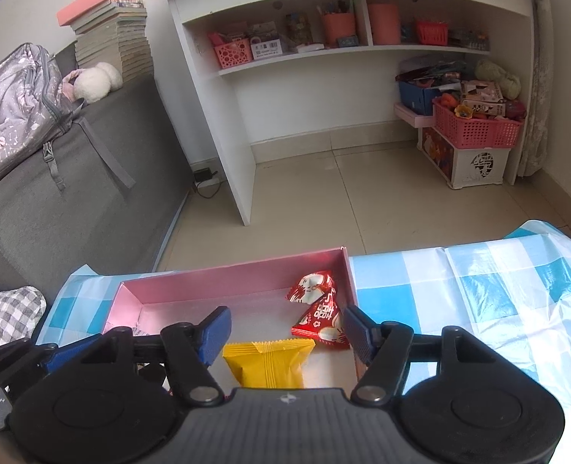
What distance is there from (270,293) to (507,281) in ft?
0.827

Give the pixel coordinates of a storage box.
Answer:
(476, 139)

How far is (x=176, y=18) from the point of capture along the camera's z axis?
0.465 m

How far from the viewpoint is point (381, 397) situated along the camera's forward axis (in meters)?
0.052

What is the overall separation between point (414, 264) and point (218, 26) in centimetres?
86.9

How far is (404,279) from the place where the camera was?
0.261 meters

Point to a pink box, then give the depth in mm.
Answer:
[228,282], 276 mm

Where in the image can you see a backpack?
(15, 101)

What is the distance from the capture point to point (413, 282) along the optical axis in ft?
0.835

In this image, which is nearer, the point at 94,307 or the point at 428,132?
the point at 94,307

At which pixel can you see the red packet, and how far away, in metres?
(320, 314), 0.225 metres

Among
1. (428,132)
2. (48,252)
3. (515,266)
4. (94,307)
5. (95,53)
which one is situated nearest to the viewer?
(515,266)

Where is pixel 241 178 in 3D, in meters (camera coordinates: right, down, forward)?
(-0.138, -0.168, 0.870)

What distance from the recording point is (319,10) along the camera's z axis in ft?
2.331

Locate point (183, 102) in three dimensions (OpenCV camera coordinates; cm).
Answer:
(-37.5, -48.2, 91.9)

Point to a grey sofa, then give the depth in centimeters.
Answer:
(61, 184), 41.5 centimeters

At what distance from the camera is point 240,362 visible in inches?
7.34

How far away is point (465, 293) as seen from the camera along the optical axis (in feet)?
0.753

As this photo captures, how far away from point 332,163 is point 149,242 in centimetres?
70.9

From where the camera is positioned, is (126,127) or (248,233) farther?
(248,233)

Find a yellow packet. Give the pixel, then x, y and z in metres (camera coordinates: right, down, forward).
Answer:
(268,363), at (-0.012, 0.090, 0.180)

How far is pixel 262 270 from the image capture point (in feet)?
0.874

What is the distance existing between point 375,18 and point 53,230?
3.246ft
